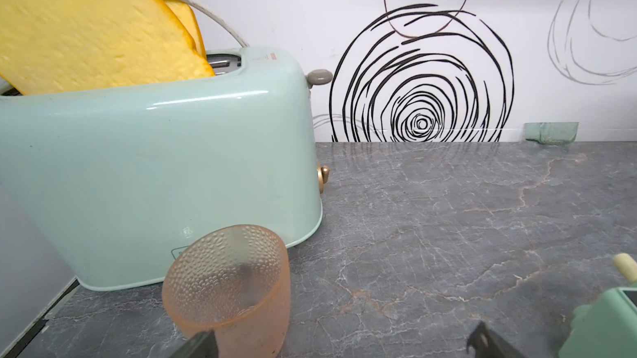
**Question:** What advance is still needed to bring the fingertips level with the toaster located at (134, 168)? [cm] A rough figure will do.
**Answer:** That'd be 11 centimeters.

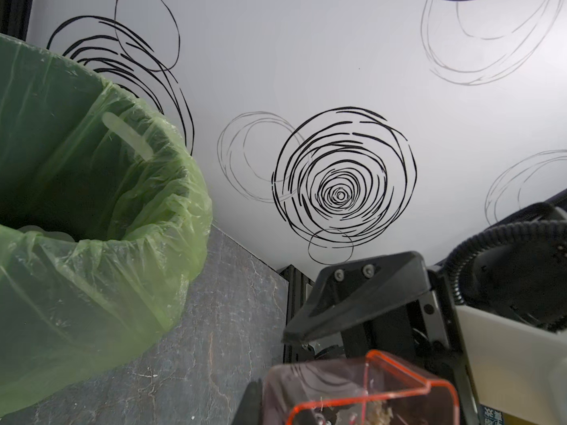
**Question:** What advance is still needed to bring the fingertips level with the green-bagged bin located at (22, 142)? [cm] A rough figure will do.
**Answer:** That'd be 21 centimeters.

